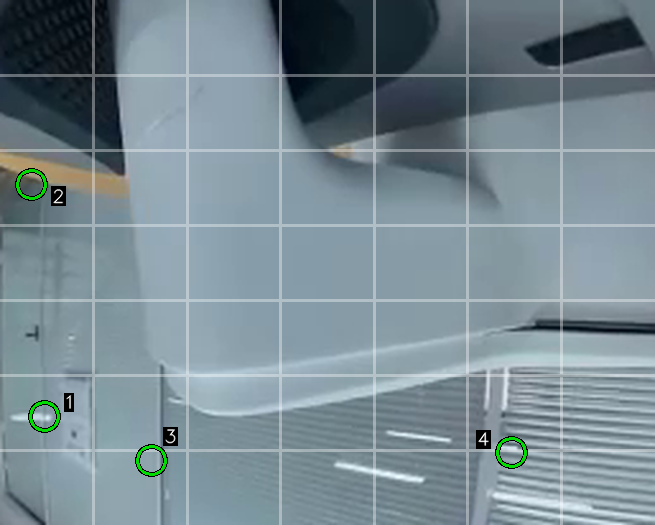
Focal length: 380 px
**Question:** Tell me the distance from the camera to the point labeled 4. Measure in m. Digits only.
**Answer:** 0.83

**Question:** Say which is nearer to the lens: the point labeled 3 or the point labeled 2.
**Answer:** point labeled 3

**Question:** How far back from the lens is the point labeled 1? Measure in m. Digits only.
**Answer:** 1.66

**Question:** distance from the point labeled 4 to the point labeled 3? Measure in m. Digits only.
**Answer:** 1.21

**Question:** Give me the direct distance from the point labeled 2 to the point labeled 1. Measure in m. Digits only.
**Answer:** 1.53

